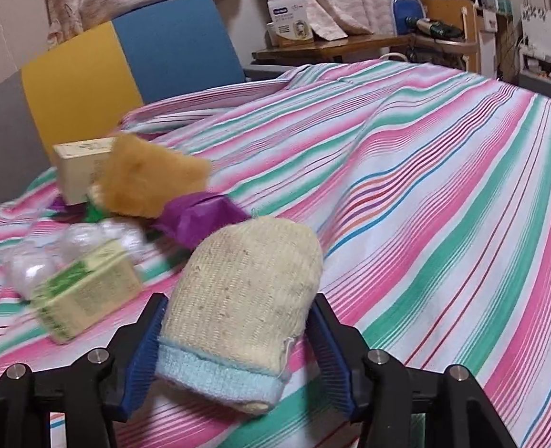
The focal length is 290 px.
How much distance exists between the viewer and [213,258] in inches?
4.02

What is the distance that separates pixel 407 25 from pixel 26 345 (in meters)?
2.06

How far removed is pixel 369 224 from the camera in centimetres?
17.3

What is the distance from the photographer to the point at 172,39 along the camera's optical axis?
81.0 centimetres

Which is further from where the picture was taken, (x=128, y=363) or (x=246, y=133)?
(x=246, y=133)

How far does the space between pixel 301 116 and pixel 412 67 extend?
1.214 ft

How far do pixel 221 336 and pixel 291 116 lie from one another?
0.35 metres

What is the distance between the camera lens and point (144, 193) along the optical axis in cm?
19.0

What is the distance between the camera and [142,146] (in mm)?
183

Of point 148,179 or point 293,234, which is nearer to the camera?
point 293,234

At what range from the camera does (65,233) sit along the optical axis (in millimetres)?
181

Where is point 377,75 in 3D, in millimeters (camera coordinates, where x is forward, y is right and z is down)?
(497, 208, -286)

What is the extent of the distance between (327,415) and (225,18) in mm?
1433

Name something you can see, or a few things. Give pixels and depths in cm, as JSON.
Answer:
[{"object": "pale box", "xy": [84, 169], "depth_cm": 22.9}, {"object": "knit mitt", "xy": [244, 307], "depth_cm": 9.2}]

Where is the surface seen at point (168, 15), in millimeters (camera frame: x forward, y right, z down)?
(784, -349, -736)

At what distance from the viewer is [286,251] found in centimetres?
10.6

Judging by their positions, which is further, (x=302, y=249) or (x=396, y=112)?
(x=396, y=112)

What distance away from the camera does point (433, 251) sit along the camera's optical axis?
0.15 m
